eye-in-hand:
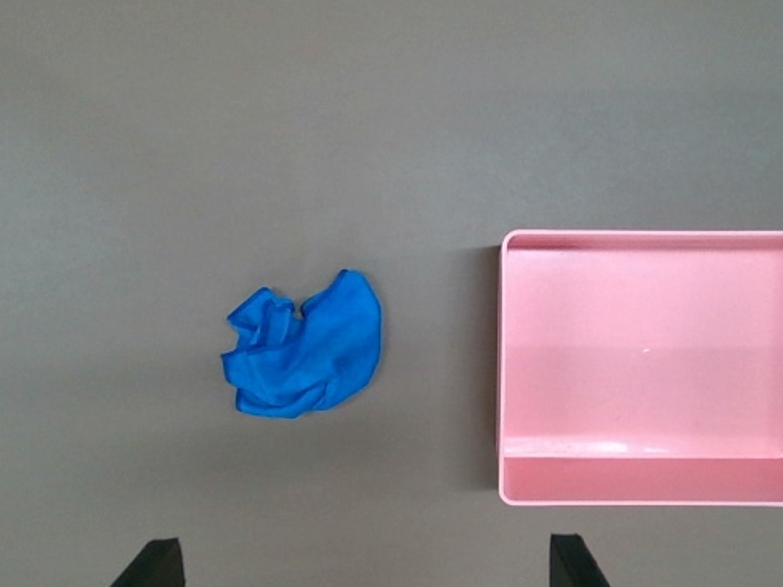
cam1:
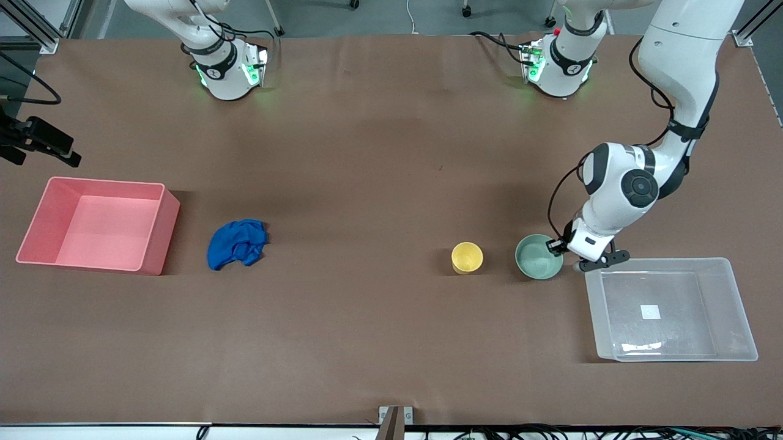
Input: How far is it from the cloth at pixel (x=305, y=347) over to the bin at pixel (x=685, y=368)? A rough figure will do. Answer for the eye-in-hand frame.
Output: That's roughly 38 cm.
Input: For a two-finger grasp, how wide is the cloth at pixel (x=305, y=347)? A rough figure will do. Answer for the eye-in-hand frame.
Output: 16 cm or so.
